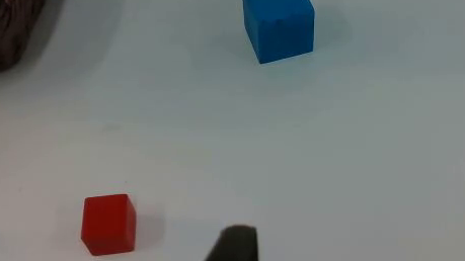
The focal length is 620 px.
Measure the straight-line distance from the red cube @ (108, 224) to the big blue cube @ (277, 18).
20.4 cm.
